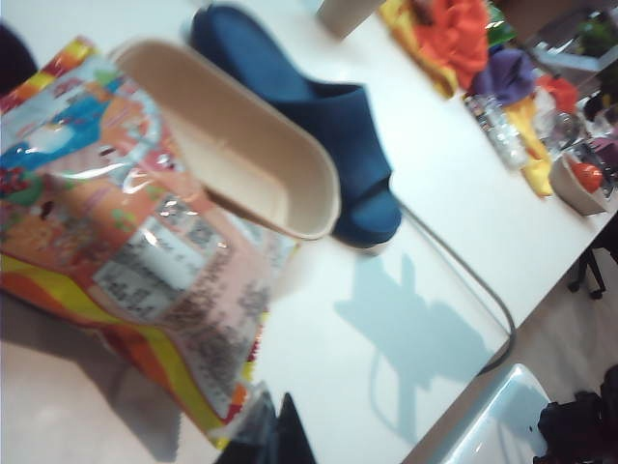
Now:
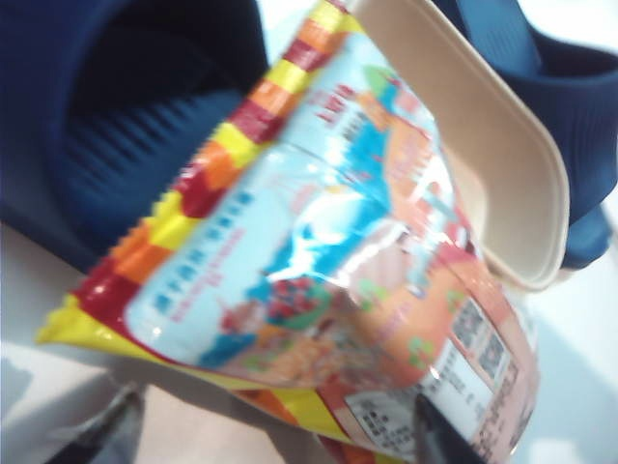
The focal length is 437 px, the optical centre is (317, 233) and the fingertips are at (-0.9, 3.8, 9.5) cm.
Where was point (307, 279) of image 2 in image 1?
[20, 168]
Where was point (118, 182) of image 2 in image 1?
out of view
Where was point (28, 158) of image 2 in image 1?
out of view
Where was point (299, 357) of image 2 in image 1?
[34, 234]
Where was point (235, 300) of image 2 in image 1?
out of view
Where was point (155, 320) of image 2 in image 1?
out of view
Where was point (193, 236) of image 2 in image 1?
out of view
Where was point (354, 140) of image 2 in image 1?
[75, 103]
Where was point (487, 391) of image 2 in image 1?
[198, 256]
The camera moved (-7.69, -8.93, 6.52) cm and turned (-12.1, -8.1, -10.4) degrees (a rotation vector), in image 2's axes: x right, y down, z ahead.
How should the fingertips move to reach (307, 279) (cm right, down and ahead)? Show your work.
Match in image 1: (20, 168)
Lens distortion: small
Corrected for the turn = (20, 168) rotated by (12.1, 8.1, 10.4) degrees = (111, 31)
Shift in y = 31 - 279 = -248 px
Pixels from centre = 31 - 233 = -202 px
Depth = (focal length * move down - pixels from centre * move ahead) / shift = (437 * (-8.93) - (-202) * 6.52) / (-248) = (-3902.41 - (-1317.04)) / (-248) = -2585.37 / (-248) = 10.4 cm
Right of the camera = (x - centre x) * depth / focal length = (307 - 317) * 10.4 / 437 = -0.2 cm
Down from the camera = (y - centre y) * depth / focal length = (279 - 233) * 10.4 / 437 = 1.1 cm
From the fingertips = (right, down, depth) - fingertips = (-0.2, 1.1, 10.4) - (-0.9, 3.8, 9.5) = (0.7, -2.7, 0.9) cm
Between the fingers? no
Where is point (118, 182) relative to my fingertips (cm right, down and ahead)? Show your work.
Match in image 1: out of view, so can't triangulate
Depth by eye ≈ 15.4 cm
Right of the camera = (x - centre x) * depth / focal length = (118 - 317) * 15.4 / 437 = -7.0 cm
Down from the camera = (y - centre y) * depth / focal length = (182 - 233) * 15.4 / 437 = -1.8 cm
From the fingertips = (right, down, depth) - fingertips = (-7.0, -1.8, 15.4) - (-0.9, 3.8, 9.5) = (-6.1, -5.6, 5.9) cm
Between the fingers? no
